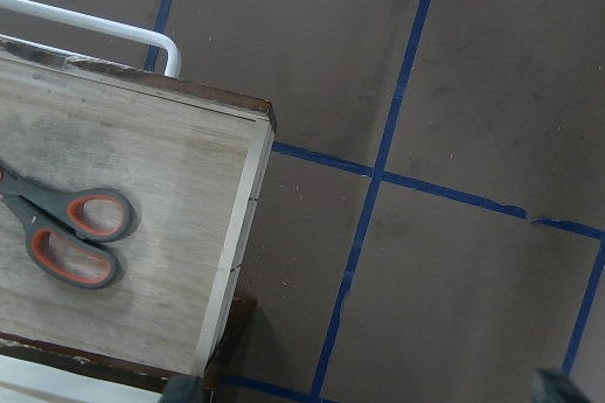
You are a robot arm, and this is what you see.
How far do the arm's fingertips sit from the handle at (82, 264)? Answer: approx. 0.322 meters
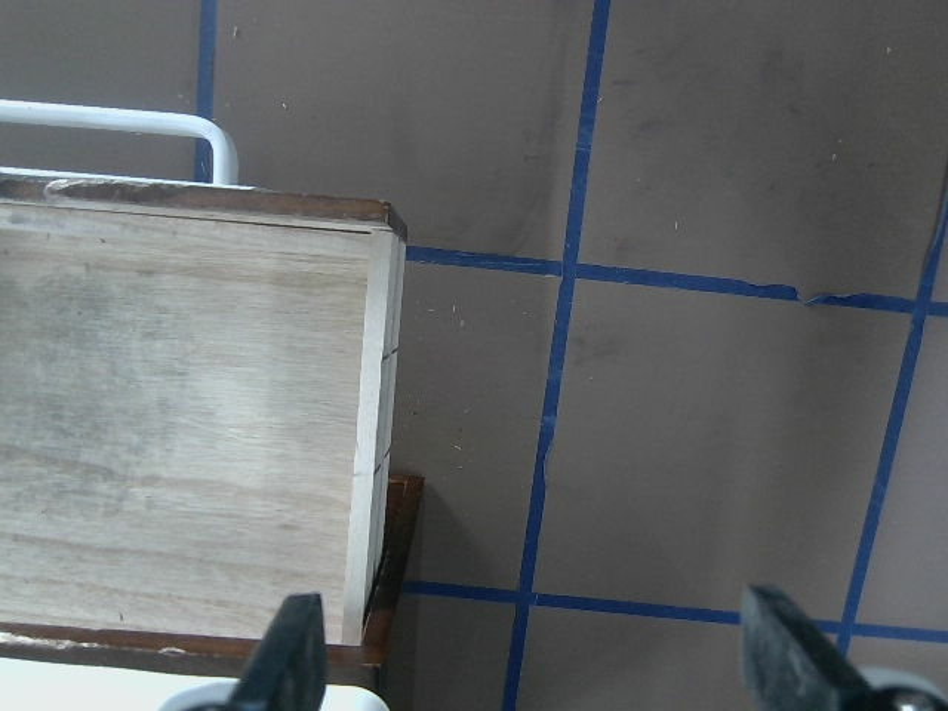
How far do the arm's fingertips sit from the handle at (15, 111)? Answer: approx. 0.309 meters
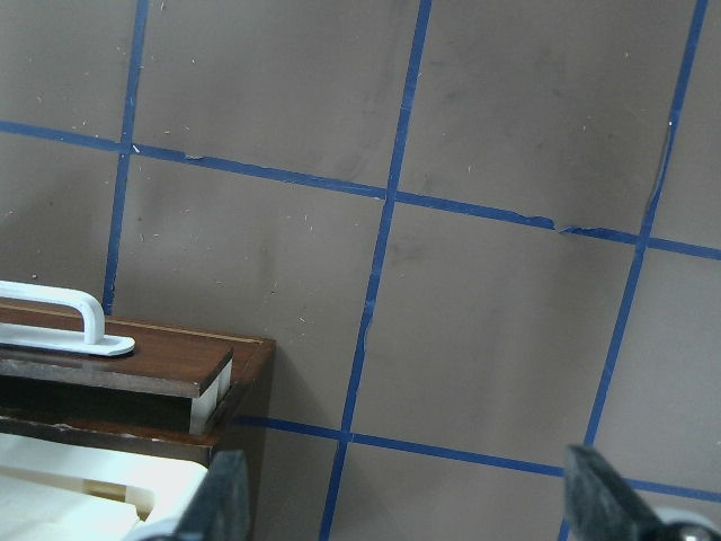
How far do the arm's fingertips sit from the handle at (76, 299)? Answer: approx. 0.286 meters
